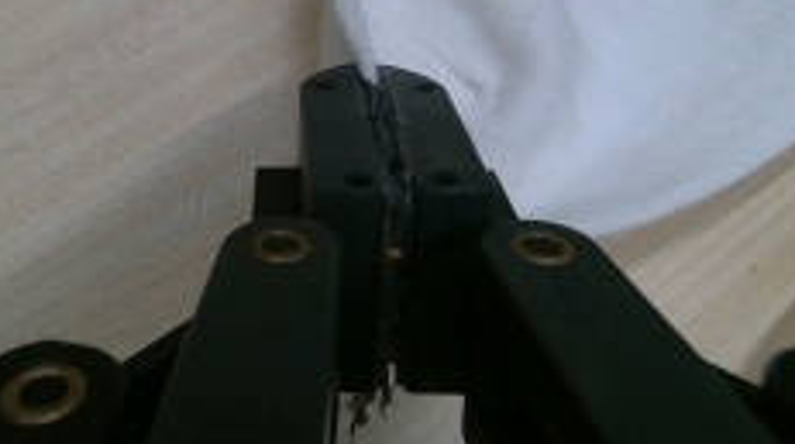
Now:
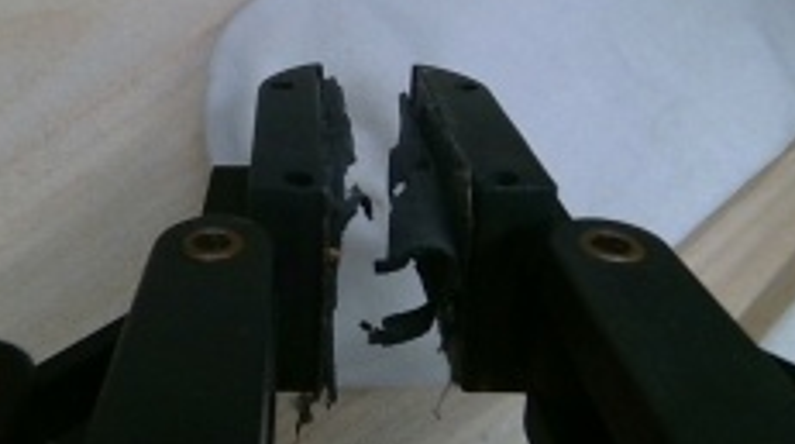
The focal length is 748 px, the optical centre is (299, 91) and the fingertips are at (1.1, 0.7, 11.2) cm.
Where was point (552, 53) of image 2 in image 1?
out of view
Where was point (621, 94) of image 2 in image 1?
[727, 0]
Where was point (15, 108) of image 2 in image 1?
out of view
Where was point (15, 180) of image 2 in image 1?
[105, 55]
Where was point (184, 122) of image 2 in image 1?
[281, 7]
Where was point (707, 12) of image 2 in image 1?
out of view
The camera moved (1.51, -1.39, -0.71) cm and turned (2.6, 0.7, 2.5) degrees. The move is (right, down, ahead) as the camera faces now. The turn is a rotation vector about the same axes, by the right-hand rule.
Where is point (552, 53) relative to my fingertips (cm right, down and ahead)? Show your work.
In image 1: out of view, so can't triangulate
Estimated depth ≈ 15.3 cm
Right of the camera = (x - centre x) × depth / focal length = (552 - 299) × 15.3 / 748 = 5.2 cm
Down from the camera = (y - centre y) × depth / focal length = (53 - 91) × 15.3 / 748 = -0.8 cm
From the fingertips = (right, down, depth) - fingertips = (5.2, -0.8, 15.3) - (1.1, 0.7, 11.2) = (4.1, -1.5, 4.1) cm
Between the fingers? no
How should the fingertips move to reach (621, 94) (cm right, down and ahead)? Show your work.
In image 1: (727, 0)
Lens distortion: small
With the camera's turn undone = (727, 0) rotated by (-2.6, -0.7, -2.5) degrees = (709, 17)
Disparity in x = 709 - 621 = 88 px
Pixels from centre = 709 - 299 = 410 px
Depth = (focal length × move right - pixels from centre × move ahead) / disparity = (748 × 1.51 - 410 × (-0.71)) / 88 = (1129.48 - (-291.1)) / 88 = 1420.58 / 88 = 16.1 cm
Right of the camera = (x - centre x) × depth / focal length = (621 - 299) × 16.1 / 748 = 6.9 cm
Down from the camera = (y - centre y) × depth / focal length = (94 - 91) × 16.1 / 748 = 0.1 cm
From the fingertips = (right, down, depth) - fingertips = (6.9, 0.1, 16.1) - (1.1, 0.7, 11.2) = (5.8, -0.6, 4.9) cm
Between the fingers? no
